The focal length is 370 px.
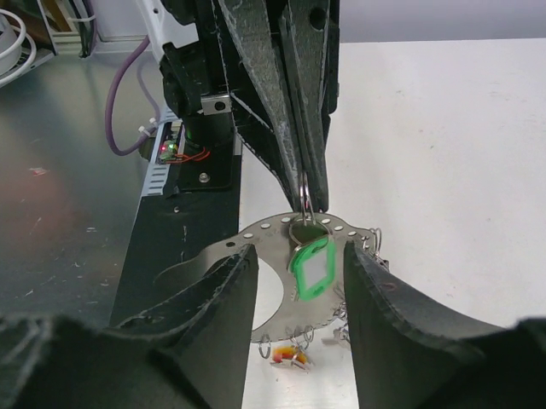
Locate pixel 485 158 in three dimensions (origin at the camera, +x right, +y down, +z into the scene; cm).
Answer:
(30.1, -6.6, 49.7)

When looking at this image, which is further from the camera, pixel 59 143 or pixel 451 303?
pixel 59 143

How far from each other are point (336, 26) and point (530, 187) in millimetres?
431

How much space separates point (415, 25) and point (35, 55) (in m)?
0.711

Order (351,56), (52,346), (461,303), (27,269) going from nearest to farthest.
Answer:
(52,346) → (461,303) → (27,269) → (351,56)

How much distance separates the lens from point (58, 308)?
40.3 centimetres

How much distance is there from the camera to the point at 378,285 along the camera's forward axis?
0.096m

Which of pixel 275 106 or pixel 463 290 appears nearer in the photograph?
pixel 275 106

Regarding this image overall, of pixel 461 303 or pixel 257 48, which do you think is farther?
pixel 461 303

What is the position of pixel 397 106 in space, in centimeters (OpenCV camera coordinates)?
(19.9, -15.6, 57.4)

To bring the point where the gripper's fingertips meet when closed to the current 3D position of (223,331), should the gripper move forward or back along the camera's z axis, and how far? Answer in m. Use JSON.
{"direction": "back", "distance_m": 0.063}

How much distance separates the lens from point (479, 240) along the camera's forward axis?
0.416m

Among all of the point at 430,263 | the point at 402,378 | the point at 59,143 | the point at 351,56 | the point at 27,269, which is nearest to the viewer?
the point at 402,378

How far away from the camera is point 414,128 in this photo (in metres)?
0.542

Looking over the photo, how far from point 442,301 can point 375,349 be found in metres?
0.341

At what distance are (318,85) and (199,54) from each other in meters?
0.299

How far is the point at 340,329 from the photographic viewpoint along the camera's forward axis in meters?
0.364

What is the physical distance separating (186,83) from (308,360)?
1.063 ft

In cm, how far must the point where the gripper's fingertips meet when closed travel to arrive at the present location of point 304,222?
1.4

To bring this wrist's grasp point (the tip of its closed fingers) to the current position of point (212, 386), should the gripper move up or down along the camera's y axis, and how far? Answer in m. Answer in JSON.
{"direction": "down", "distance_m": 0.017}

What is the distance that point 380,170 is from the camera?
492 millimetres

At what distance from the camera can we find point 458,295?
0.377 metres

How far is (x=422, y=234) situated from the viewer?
42.6 centimetres

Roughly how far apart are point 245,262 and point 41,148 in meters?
0.551

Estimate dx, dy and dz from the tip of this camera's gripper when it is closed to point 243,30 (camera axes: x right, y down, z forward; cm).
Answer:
(-2.3, -9.1, 0.5)

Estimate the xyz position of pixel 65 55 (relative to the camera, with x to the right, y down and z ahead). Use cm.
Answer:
(-37.6, -27.1, 70.2)

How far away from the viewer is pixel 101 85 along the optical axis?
646 millimetres
